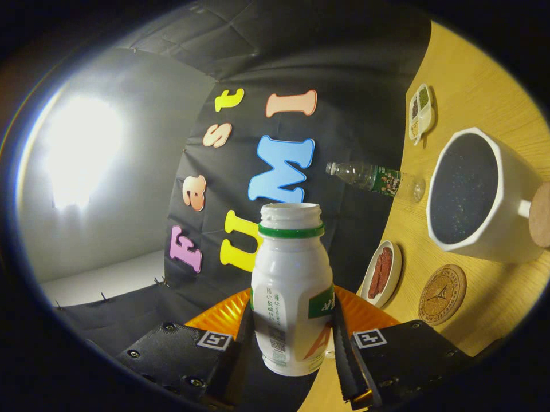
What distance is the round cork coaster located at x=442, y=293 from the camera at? 0.123 metres from the camera.
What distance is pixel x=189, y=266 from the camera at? 1.079 metres from the camera.
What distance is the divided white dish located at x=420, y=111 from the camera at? 0.333 metres from the camera.
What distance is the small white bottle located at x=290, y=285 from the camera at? 0.089 metres from the camera.
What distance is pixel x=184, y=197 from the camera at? 1.148 metres from the camera.
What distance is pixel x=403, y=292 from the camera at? 0.228 metres from the camera.
